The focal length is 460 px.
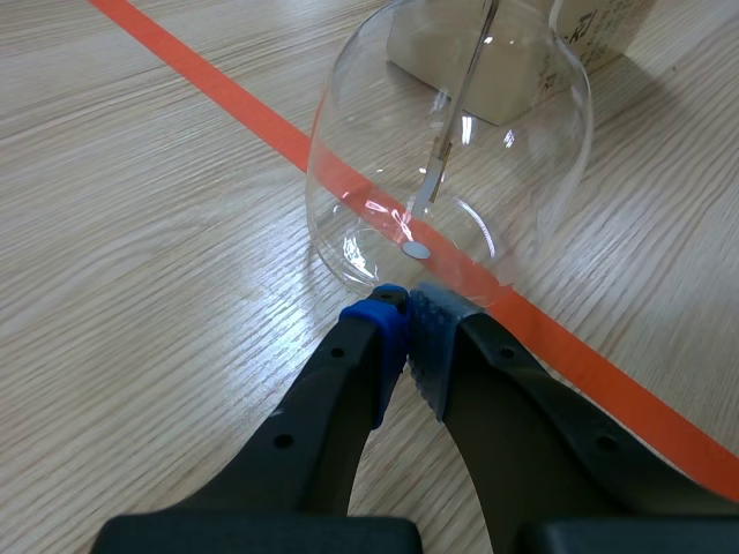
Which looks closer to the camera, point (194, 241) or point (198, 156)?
point (194, 241)

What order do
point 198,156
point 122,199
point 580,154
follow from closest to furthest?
point 580,154 → point 122,199 → point 198,156

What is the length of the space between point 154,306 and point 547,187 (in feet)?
0.473

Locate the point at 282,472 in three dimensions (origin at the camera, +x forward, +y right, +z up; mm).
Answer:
(61, -12, -25)

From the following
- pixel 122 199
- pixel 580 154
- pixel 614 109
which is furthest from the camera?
pixel 614 109

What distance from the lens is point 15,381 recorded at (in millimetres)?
144

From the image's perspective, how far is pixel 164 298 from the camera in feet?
0.554

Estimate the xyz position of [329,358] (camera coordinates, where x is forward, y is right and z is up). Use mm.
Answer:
(90, -9, -14)

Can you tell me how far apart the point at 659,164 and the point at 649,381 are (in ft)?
0.503

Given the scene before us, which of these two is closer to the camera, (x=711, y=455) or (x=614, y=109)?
(x=711, y=455)

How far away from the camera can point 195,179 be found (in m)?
0.207

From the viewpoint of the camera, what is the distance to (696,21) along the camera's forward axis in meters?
0.405

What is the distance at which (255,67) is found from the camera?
10.59 inches

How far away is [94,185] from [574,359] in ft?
0.705

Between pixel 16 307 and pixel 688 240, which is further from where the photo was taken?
pixel 688 240

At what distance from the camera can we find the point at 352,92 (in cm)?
13.9

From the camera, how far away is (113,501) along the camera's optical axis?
0.421 ft

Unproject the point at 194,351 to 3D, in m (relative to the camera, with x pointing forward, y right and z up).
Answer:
(0.158, -0.062, -0.023)

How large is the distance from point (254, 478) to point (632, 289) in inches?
7.77

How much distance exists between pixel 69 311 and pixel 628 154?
29.4 centimetres

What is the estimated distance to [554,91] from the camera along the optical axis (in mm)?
129

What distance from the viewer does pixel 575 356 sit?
179 millimetres

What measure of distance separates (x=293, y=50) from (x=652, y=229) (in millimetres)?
234
